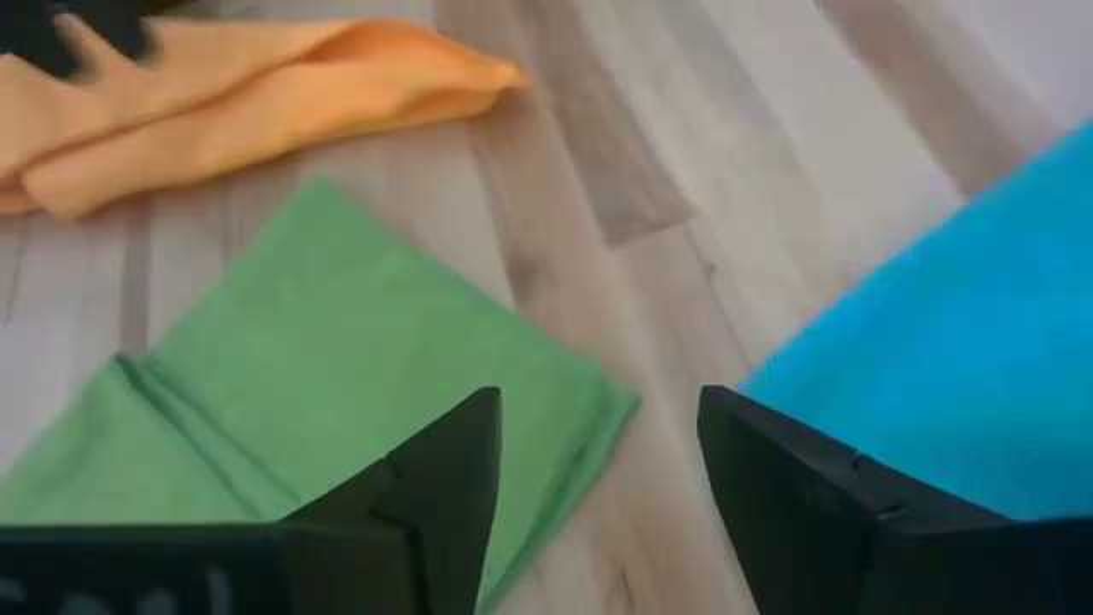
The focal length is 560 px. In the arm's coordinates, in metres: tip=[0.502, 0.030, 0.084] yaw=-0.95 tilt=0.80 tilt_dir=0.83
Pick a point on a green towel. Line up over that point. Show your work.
Green towel: pixel (339, 340)
Going straight down, the gripper lands at: (635, 469)
Gap right in the image ≈ -0.124 m
Gap up in the image ≈ 0.058 m
Image right, in the arm's axes = (cos(yaw), sin(yaw)) = (cos(-0.95), sin(-0.95)) = (0.582, -0.813)
Image up, in the arm's axes = (-sin(yaw), cos(yaw)) = (0.813, 0.582)
Move = gap right * image right + gap up * image up = -0.124 * (0.582, -0.813) + 0.058 * (0.813, 0.582) = (-0.025, 0.135) m
Goal = tip + move = (0.502, 0.030) + (-0.025, 0.135) = (0.477, 0.165) m
Distance to move = sqrt((-0.025)^2 + 0.135^2) = 0.137 m
Lined up already (within 0.02 m)? 0.137 >= 0.02, so no
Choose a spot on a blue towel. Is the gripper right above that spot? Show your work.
Blue towel: pixel (935, 373)
Going straight down, the gripper lands at: (635, 469)
Gap right in the image ≈ 0.097 m
Gap up in the image ≈ 0.025 m
Image right, in the arm's axes = (cos(yaw), sin(yaw)) = (cos(-0.95), sin(-0.95)) = (0.582, -0.813)
Image up, in the arm's axes = (-sin(yaw), cos(yaw)) = (0.813, 0.582)
Move = gap right * image right + gap up * image up = 0.097 * (0.582, -0.813) + 0.025 * (0.813, 0.582) = (0.077, -0.064) m
Goal = tip + move = (0.502, 0.030) + (0.077, -0.064) = (0.579, -0.034) m
Distance to move = sqrt(0.077^2 + (-0.064)^2) = 0.100 m
Lined up (within 0.02 m)? 0.100 >= 0.02, so no
